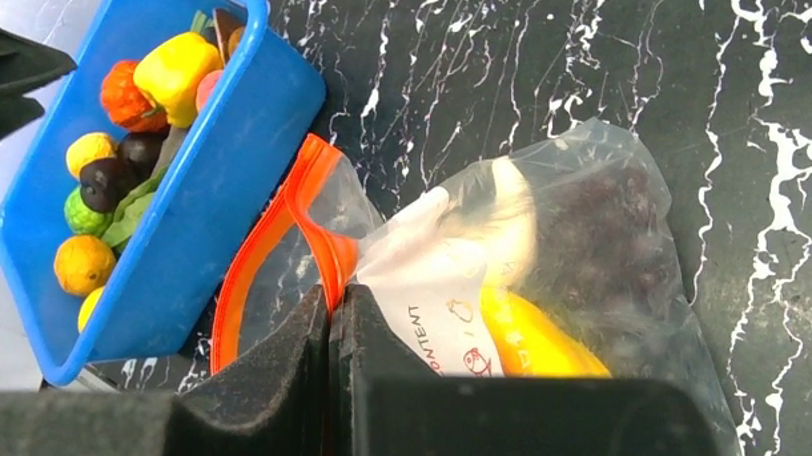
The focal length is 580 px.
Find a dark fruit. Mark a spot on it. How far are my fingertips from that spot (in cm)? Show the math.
Where the fingertips would meet: at (333, 295), depth: about 14.9 cm
Dark fruit: at (108, 180), depth: about 61.9 cm
Forward = object depth - fingertip depth = 61.9 - 14.9 = 47.0 cm
Right of the fingertips: about -26.8 cm
Down from the fingertips: about -7.0 cm
Distance = sqrt(forward^2 + right^2 + down^2) = sqrt(47.0^2 + (-26.8)^2 + (-7.0)^2) = 54.6 cm
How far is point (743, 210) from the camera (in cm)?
32.6
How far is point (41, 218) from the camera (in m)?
0.702
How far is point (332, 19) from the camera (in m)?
0.590
